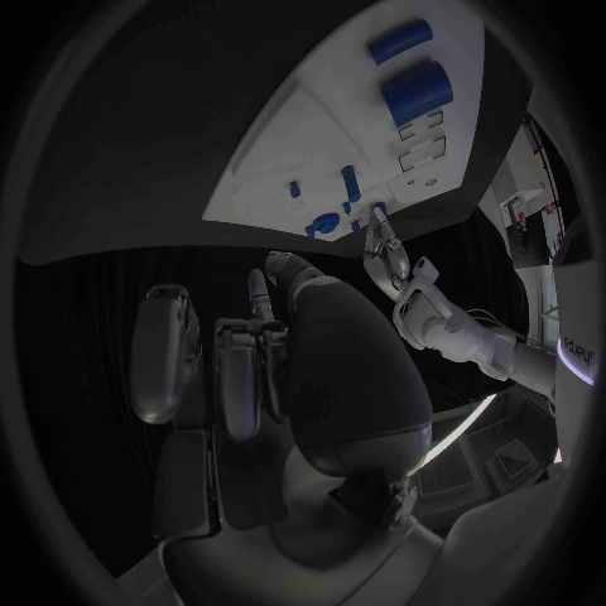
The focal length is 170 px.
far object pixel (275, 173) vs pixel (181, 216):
pixel (181, 216)
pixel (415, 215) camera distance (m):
0.417
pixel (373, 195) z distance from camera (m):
0.285
